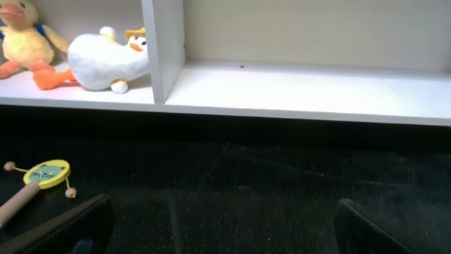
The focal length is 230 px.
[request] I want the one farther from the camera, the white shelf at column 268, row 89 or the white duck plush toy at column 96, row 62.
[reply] white shelf
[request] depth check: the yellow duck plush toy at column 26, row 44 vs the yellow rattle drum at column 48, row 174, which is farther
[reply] yellow duck plush toy
